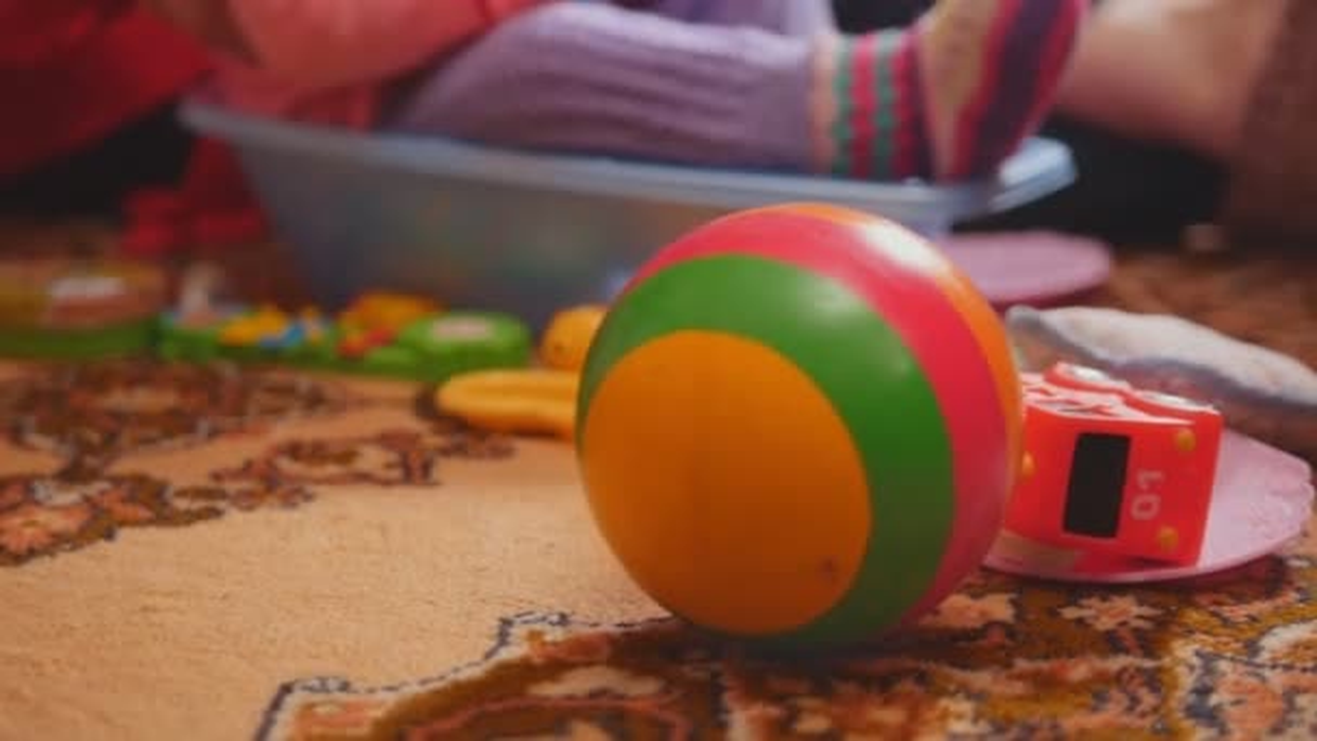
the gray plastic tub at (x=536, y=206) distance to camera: 116.9 centimeters.
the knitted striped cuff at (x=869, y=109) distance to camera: 111.3 centimeters.
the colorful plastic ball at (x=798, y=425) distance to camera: 75.8 centimeters.
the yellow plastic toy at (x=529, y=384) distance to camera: 107.1 centimeters.
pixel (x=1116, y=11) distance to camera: 139.7 centimeters.
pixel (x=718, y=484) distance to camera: 76.3 centimeters.
